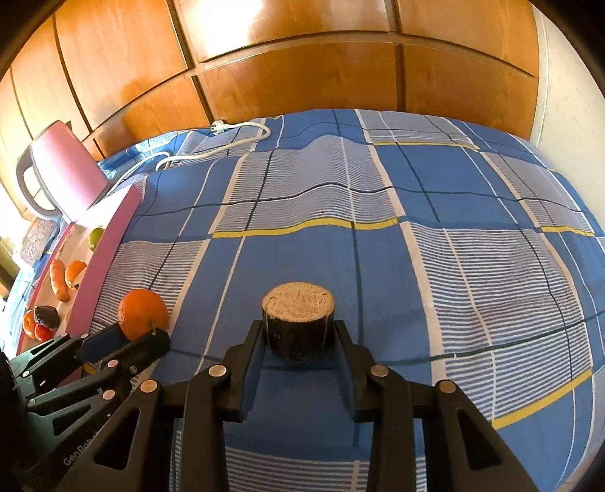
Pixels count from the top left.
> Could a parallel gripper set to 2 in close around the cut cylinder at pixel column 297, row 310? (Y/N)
Y
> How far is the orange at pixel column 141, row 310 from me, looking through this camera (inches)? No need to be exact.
Along the camera's viewing axis, the orange at pixel column 141, row 310 is 5 in out.
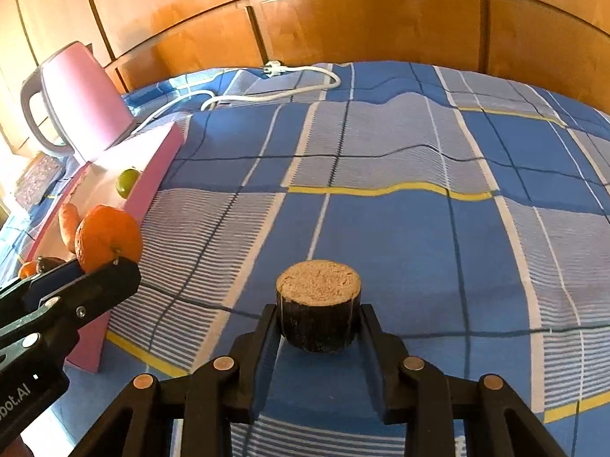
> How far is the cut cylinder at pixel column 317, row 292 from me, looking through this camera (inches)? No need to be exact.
Along the camera's viewing axis, the cut cylinder at pixel column 317, row 292 is 4 in out.
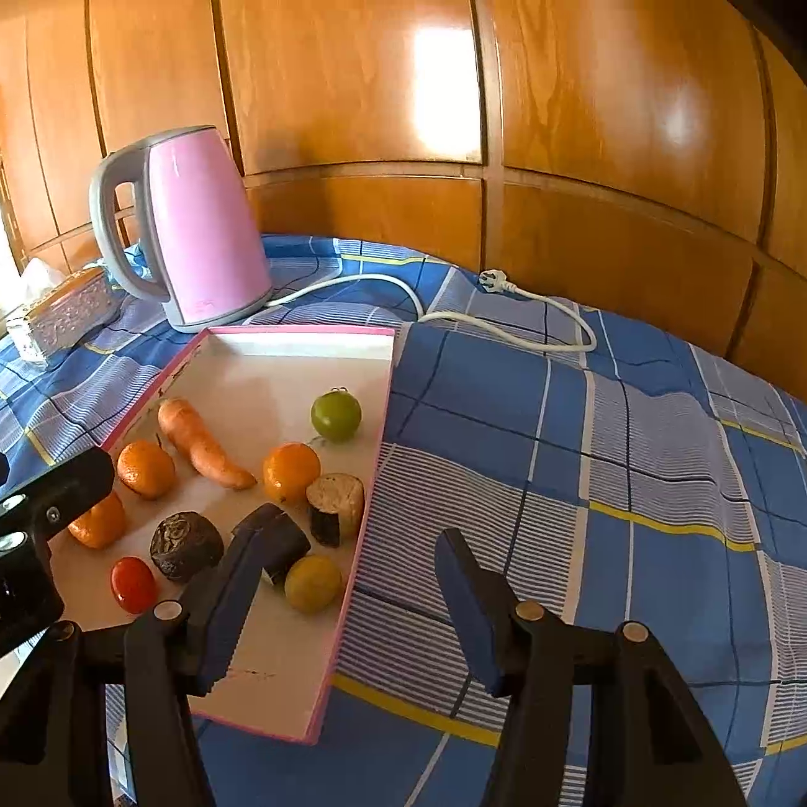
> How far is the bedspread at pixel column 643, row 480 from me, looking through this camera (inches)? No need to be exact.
Along the camera's viewing axis, the bedspread at pixel column 643, row 480 is 8 in out.
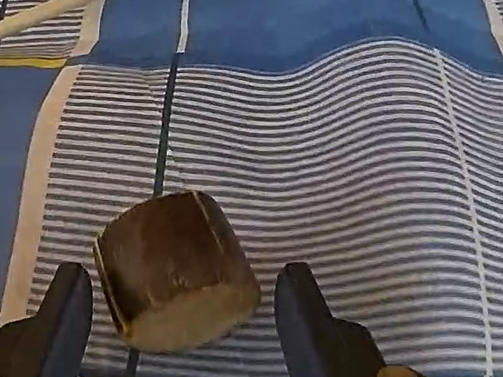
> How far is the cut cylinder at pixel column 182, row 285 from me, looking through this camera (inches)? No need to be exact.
Along the camera's viewing axis, the cut cylinder at pixel column 182, row 285 is 4 in out.
